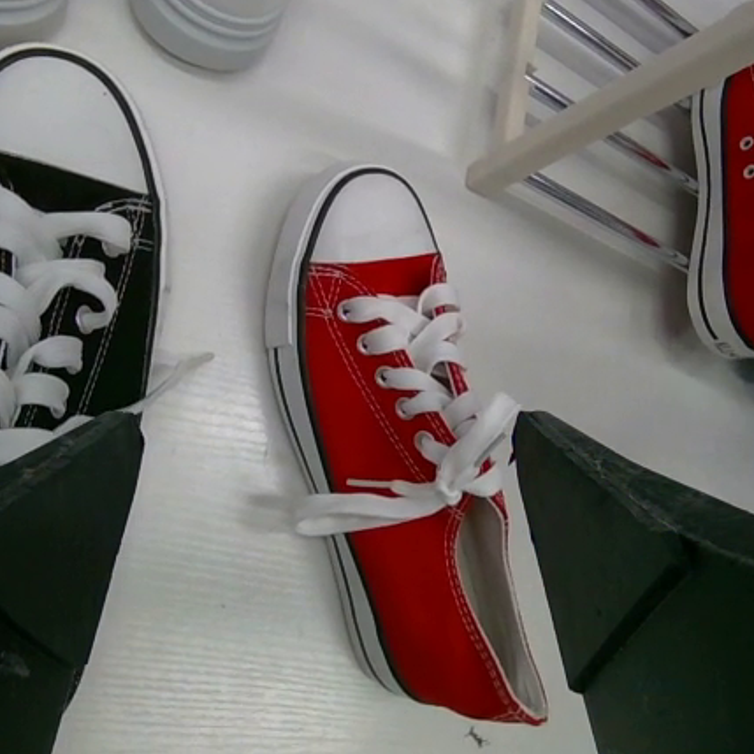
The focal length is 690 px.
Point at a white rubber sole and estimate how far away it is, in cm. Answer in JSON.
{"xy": [283, 340], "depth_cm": 29.8}
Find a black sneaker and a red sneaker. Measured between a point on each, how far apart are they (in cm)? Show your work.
Black sneaker: pixel (37, 239), depth ≈ 22.2 cm
Red sneaker: pixel (392, 436), depth ≈ 29.2 cm
Gap across the image ≈ 14.0 cm
Depth gap = 29.2 − 22.2 = 7.0 cm
Total distance = √(gap across the image² + depth gap²) = √(14.0² + 7.0²) = 15.7 cm
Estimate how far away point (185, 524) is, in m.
0.289
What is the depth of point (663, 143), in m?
0.479
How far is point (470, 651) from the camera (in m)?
0.283
